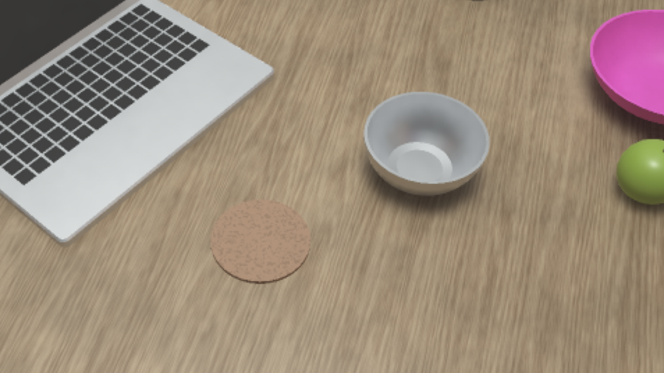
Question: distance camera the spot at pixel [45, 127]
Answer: 804 millimeters

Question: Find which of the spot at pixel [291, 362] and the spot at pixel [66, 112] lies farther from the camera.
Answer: the spot at pixel [66, 112]

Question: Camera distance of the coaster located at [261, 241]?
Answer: 741 millimeters

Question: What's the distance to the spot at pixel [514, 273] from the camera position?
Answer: 739 millimeters

